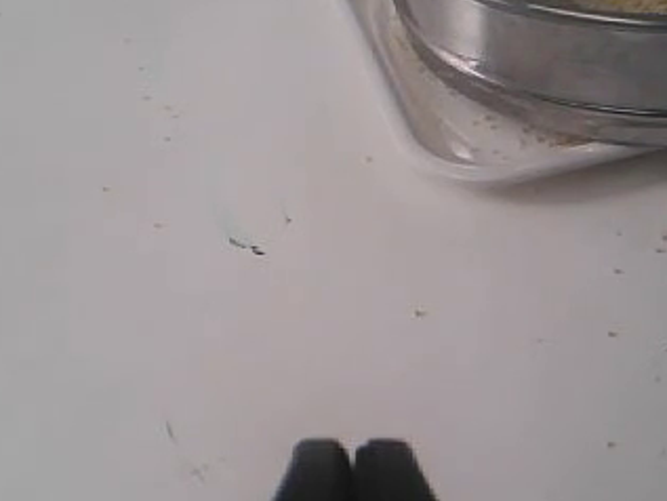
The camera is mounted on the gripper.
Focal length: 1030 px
Give the range difference of the surface at [163, 194] relative to the surface at [573, 32]. Use a full sentence. -> Along the optical axis, the surface at [163, 194] is offset behind the surface at [573, 32] by 5.3 centimetres.
What's the distance between the white tray at [398, 95] and the surface at [299, 339]? Use a full sentence. -> A straight line from the white tray at [398, 95] to the surface at [299, 339] would be 11.1 centimetres long.
The white tray at [398, 95] vs the surface at [390, 396], which is nearer the lens? Use a full sentence. -> Of the white tray at [398, 95] and the surface at [390, 396], the camera is closer to the surface at [390, 396].
Find the real distance, not the image one, between the surface at [665, 36] and the surface at [480, 209]. Use a full sentence. -> Measured in 3D, the distance from the surface at [665, 36] to the surface at [480, 209] is 7.7 centimetres.
